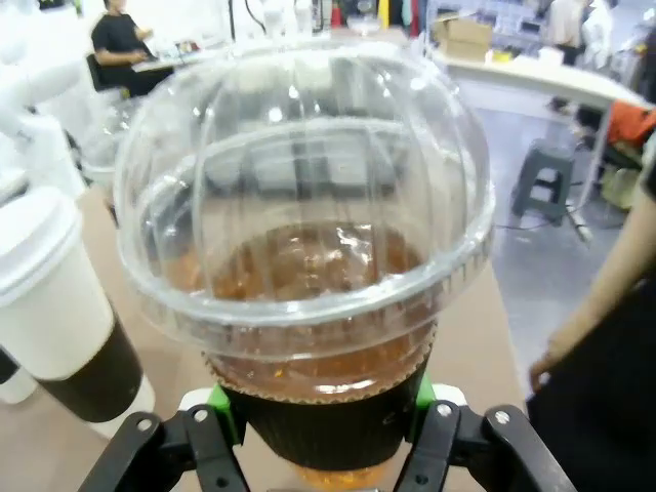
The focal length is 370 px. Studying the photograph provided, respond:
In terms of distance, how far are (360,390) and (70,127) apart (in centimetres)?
348.3

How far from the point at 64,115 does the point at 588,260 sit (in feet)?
12.781

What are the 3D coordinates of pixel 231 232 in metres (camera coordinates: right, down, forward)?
(-0.020, -0.005, 0.076)

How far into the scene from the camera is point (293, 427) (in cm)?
9.5

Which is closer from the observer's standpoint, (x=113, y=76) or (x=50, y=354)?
(x=50, y=354)

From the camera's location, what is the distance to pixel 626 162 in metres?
1.863

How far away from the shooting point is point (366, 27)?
2242 millimetres

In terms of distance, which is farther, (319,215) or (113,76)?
(113,76)

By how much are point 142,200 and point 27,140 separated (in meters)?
0.770

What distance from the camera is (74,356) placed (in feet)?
0.531

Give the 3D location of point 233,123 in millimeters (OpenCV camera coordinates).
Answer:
(-20, -28, 72)

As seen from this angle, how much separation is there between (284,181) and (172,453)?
0.080m

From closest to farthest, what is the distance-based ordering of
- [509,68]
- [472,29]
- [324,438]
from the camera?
[324,438] → [472,29] → [509,68]

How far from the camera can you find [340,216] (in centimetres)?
7.5

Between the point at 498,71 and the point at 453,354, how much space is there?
151.6 cm

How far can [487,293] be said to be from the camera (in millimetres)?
328

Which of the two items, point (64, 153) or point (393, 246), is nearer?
point (393, 246)

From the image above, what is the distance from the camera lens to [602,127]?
1.694 metres

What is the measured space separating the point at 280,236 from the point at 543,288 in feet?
5.866

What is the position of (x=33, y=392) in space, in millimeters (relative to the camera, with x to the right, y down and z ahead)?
(-265, 122, 241)

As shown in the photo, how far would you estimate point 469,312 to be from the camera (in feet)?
1.023

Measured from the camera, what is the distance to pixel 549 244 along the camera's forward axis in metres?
1.794

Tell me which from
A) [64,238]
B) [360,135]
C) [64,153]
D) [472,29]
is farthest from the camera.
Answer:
[472,29]
